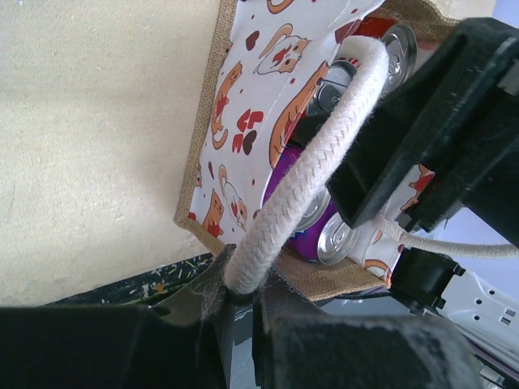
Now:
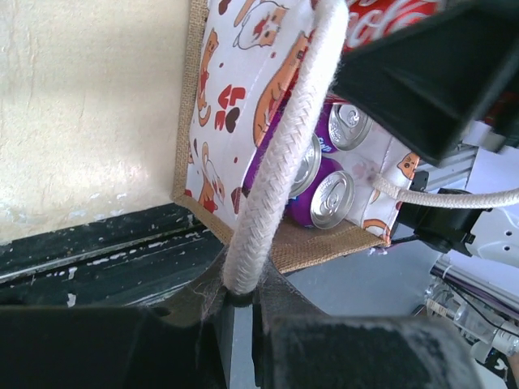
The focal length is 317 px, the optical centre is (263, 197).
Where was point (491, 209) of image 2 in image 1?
[462, 271]
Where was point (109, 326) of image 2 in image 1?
on the gripper
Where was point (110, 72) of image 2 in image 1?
[45, 160]
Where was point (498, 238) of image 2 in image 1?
[468, 306]
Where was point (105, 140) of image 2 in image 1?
[40, 228]
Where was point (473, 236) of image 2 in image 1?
[444, 301]
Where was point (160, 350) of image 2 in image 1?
on the gripper
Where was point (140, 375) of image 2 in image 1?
on the gripper
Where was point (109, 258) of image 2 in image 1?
hidden
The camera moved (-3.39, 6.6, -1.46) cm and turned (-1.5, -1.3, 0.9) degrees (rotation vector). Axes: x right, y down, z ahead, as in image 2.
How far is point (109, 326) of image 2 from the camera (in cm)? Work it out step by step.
In image 1: it moves with the camera, so can't triangulate
Depth ≈ 3.2 cm
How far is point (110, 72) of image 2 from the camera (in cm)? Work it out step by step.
In image 1: (45, 160)
Lens distortion: small
With the camera's turn undone = (45, 160) rotated by (1.5, 1.3, -0.9) degrees = (54, 156)
Shift in y = 156 - 72 = 84 px
Pixels from centre = 156 - 197 = -41 px
Depth = (focal length * move down - pixels from centre * move ahead) / shift = (317 * 6.6 - (-41) * (-1.46)) / 84 = (2092.2 - 59.86) / 84 = 2032.34 / 84 = 24.2 cm
